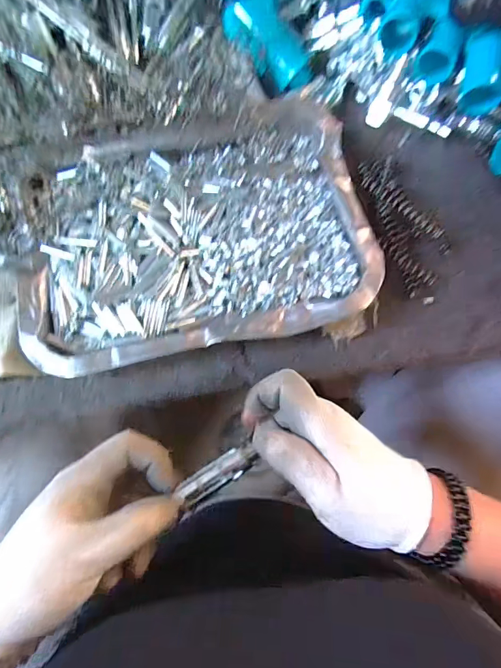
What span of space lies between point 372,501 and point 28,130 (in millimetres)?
356

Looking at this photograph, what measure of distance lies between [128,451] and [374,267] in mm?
207

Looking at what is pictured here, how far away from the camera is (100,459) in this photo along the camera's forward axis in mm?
254

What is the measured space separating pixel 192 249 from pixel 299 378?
0.12 meters

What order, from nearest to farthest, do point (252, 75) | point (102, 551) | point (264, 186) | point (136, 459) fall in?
1. point (102, 551)
2. point (136, 459)
3. point (264, 186)
4. point (252, 75)

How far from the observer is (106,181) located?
30.3 centimetres

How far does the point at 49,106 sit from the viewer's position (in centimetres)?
31.4

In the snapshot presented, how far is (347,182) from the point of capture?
0.30 metres

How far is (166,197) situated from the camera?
0.31 m

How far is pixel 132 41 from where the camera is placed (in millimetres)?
371

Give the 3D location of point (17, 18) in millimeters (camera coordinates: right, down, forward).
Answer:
(-189, -256, 325)

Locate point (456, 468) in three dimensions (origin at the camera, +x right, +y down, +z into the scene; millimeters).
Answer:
(195, 127, 379)

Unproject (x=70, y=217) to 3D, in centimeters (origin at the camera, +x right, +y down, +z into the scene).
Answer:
(-13.1, -8.5, 29.2)

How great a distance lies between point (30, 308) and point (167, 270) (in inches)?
3.83

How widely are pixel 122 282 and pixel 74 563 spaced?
17.4cm

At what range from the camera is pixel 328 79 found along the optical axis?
0.37m

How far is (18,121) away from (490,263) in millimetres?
383

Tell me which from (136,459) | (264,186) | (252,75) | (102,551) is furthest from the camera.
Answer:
(252,75)

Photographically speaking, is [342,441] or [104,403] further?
[104,403]

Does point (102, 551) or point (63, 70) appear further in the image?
point (63, 70)

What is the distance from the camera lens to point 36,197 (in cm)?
30.1

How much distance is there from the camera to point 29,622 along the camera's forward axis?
0.698 feet

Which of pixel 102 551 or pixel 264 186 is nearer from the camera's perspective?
pixel 102 551
